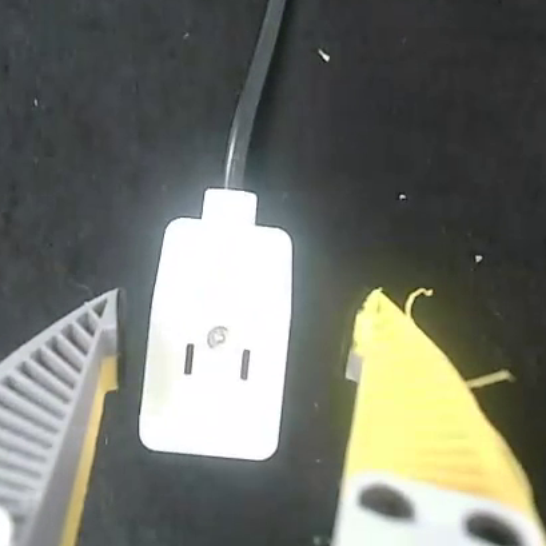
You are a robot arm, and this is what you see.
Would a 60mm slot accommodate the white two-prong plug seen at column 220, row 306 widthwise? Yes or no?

yes

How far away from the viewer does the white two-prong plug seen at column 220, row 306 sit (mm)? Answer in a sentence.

The depth is 123mm.

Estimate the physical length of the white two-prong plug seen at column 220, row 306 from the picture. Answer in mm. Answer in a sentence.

I'd say 54mm.

